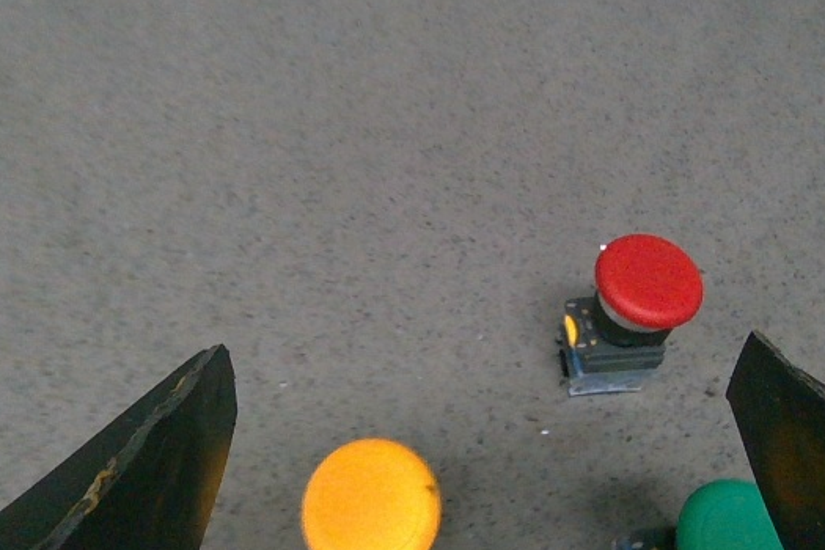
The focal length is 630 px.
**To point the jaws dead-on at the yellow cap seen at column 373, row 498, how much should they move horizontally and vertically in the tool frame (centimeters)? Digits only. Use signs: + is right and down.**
-2, 8

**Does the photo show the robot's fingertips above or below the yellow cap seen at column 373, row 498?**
above

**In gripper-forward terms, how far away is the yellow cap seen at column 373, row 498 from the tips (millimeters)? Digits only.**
33

